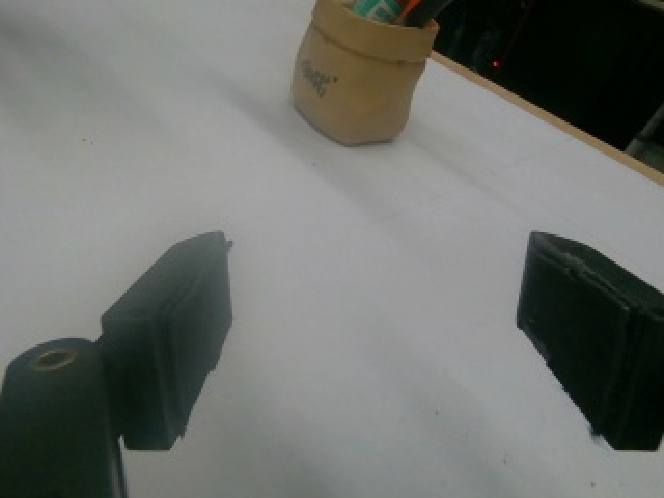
### quick check: the surface at <557, 405> or the holder seen at <357, 71> closer to cam?
The surface at <557, 405>.

### quick check: the surface at <482, 310> or the surface at <343, 389> closer to cam?
The surface at <343, 389>.

### quick check: the surface at <341, 164> or the surface at <635, 476> closer to cam?
The surface at <635, 476>.

### quick check: the surface at <25, 241> or the surface at <295, 413> closer to cam?
The surface at <295, 413>.

### How far apart are the holder seen at <357, 71> and the surface at <482, 310> in real space, point to point?
152 mm.

### Next, the distance between the surface at <25, 241> and the surface at <295, 413>.
123 mm.

### Length of the straight line joining the surface at <343, 389> and the surface at <635, 476>?
109 mm.

### Compute the norm of the vector from the surface at <557, 405> to the surface at <341, 164>.
170 mm.

